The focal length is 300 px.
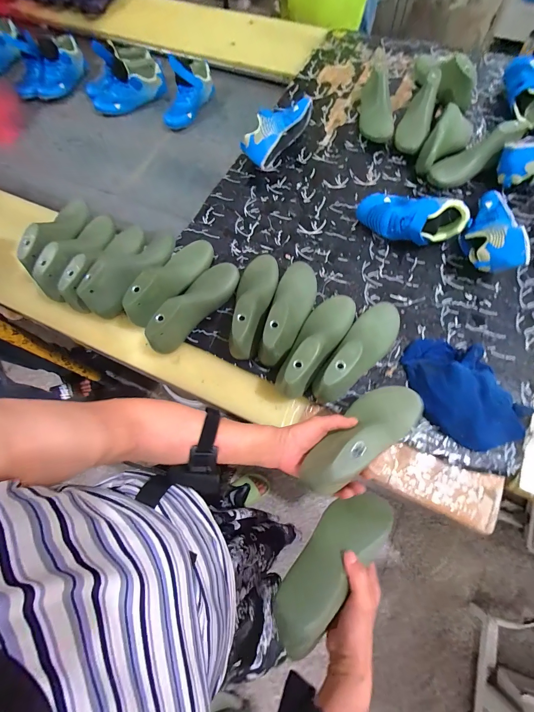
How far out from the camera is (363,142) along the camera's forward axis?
2.655ft

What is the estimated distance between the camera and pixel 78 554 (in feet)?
0.635

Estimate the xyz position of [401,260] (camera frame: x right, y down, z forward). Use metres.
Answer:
(0.300, -0.212, 0.668)

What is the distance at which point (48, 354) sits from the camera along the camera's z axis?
102.4cm

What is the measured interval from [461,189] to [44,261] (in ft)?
3.233

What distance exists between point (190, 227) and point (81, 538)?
720 millimetres

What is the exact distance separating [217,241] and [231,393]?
376 millimetres

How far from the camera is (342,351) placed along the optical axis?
0.488 meters

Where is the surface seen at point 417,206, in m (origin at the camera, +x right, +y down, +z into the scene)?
(0.318, -0.317, 0.634)

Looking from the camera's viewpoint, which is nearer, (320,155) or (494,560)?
(320,155)

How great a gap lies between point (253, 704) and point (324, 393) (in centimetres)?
120.7

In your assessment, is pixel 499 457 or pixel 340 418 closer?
pixel 340 418

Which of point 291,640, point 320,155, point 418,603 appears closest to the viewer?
point 291,640

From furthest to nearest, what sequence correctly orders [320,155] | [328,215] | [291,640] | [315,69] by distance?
[315,69] > [320,155] > [328,215] > [291,640]

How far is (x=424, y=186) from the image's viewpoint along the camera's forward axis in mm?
734

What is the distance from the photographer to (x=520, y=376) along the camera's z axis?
1.838 ft

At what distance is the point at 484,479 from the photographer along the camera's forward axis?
20.16 inches

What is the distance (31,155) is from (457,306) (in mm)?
1433

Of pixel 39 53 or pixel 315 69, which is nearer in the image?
pixel 315 69

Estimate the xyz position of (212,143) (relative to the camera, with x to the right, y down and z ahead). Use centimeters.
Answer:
(-19.1, -74.1, 104.8)

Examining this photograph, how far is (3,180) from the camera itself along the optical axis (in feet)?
3.589

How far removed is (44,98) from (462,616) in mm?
2580

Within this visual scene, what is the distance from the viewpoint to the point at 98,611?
183 millimetres
